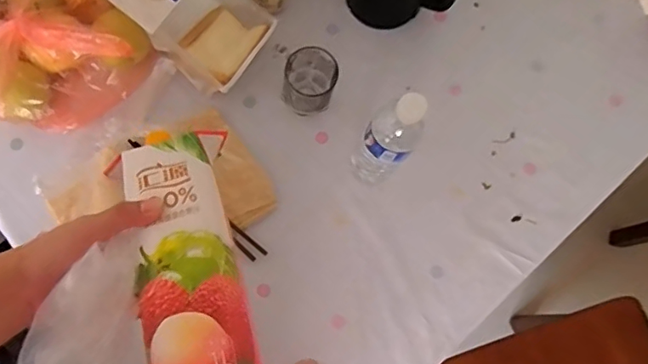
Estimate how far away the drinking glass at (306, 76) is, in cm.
78.5
